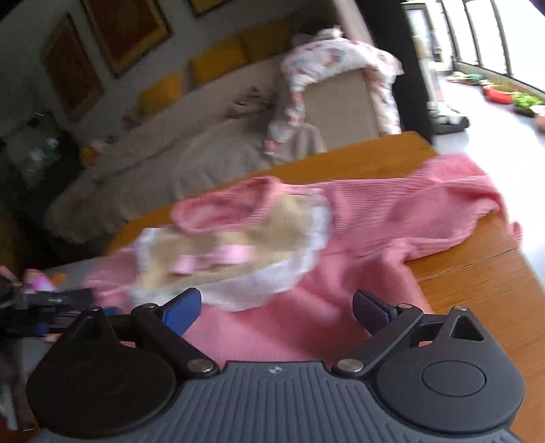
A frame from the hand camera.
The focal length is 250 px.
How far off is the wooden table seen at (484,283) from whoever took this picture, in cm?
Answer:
12.9cm
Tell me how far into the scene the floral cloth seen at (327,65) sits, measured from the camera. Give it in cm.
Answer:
62.1cm
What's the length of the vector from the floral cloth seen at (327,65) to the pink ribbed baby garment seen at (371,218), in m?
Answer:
0.636m
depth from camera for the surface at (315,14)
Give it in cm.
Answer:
95.4cm
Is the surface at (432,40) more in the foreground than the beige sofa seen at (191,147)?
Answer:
No
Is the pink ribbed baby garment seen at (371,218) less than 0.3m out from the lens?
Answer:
Yes
